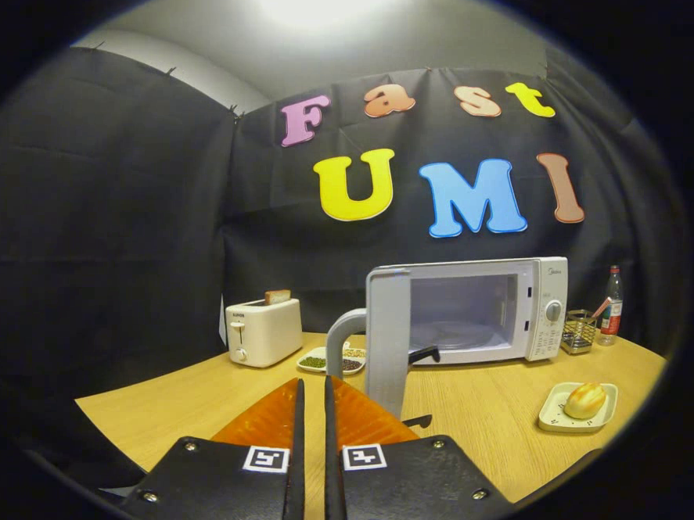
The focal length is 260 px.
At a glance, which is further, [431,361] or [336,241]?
[336,241]

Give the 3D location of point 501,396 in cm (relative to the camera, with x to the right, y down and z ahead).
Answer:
(25.7, 23.7, 29.4)

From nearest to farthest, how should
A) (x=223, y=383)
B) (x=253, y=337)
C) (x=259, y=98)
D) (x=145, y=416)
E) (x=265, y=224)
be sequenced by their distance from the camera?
1. (x=145, y=416)
2. (x=223, y=383)
3. (x=253, y=337)
4. (x=265, y=224)
5. (x=259, y=98)

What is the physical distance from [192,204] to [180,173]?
174 millimetres

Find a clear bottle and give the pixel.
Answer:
(612, 306)

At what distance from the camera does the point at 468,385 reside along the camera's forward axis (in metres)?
0.355

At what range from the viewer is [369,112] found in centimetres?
93.2

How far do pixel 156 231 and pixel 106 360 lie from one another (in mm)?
572

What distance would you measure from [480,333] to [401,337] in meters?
0.520

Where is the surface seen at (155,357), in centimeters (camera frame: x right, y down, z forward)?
(-68.0, 39.6, 66.5)

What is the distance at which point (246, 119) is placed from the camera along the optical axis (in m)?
1.166

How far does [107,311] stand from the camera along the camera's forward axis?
53.4cm

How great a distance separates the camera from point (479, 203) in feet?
2.469

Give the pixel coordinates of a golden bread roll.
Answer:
(585, 399)

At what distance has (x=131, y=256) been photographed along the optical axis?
64.6 centimetres

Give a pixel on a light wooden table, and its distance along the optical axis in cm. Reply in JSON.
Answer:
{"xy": [174, 410], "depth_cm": 29.6}

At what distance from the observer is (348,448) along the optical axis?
0.206 ft

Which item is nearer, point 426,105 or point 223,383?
point 223,383

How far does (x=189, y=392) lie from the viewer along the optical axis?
37.5 cm

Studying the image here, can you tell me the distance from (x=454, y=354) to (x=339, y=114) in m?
1.120

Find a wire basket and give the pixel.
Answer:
(578,331)

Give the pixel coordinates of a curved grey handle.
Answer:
(340, 338)
